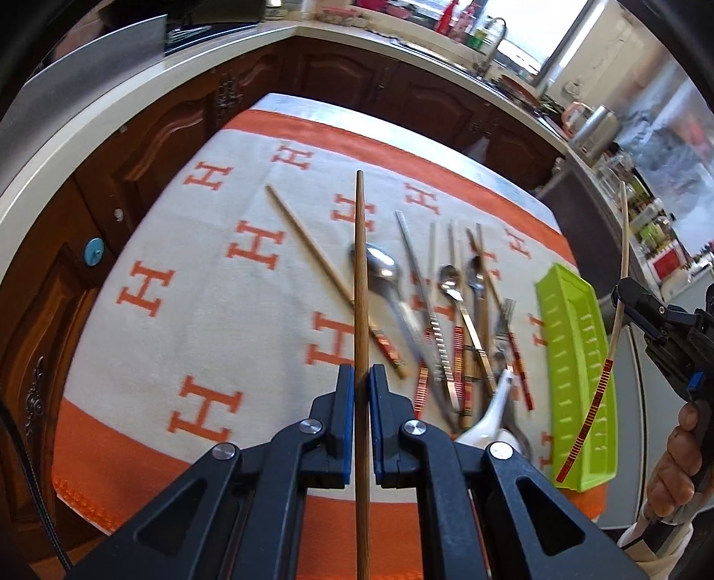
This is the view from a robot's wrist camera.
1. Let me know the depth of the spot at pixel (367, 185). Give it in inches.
I'd estimate 12.8 in.
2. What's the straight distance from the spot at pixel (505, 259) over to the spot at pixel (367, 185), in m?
Best guess: 0.212 m.
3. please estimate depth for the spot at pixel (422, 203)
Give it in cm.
The camera is 34.2 cm from the spot at pixel (422, 203).
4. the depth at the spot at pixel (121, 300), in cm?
17.2 cm, roughly.
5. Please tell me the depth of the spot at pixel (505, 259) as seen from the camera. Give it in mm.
The spot at pixel (505, 259) sits about 345 mm away.
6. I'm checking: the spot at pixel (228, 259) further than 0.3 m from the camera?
No
